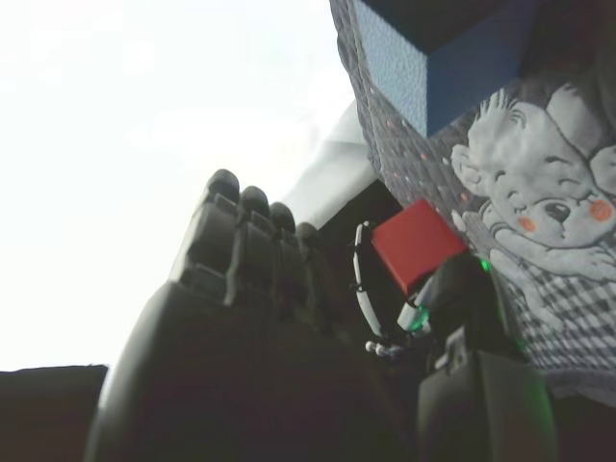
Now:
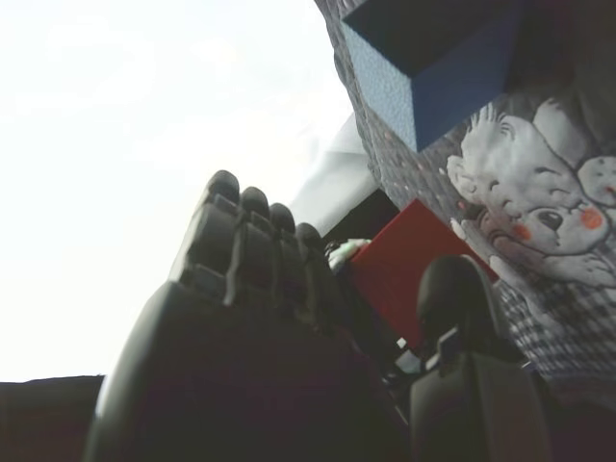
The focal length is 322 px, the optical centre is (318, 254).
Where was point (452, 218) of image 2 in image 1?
[453, 211]
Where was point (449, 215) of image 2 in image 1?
[450, 207]
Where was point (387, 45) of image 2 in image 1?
[402, 20]
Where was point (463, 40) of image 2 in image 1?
[482, 17]
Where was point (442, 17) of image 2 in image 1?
out of view
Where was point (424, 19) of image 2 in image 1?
out of view
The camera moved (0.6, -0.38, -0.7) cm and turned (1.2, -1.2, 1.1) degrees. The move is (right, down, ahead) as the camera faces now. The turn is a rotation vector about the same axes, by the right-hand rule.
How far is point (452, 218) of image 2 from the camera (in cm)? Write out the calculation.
Same point in image 1: (453, 211)
Lens distortion: small
Corrected for the turn = (453, 211) rotated by (-1.2, 1.2, -1.1) degrees = (460, 215)
Disparity in x = 460 - 452 = 8 px, too small to triangulate
Depth: about 37.7 cm
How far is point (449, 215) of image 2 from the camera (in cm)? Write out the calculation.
Same point in image 1: (450, 207)
Lens distortion: small
Corrected for the turn = (450, 207) rotated by (-1.2, 1.2, -1.1) degrees = (457, 211)
Disparity in x = 457 - 449 = 8 px, too small to triangulate
Depth: about 37.6 cm
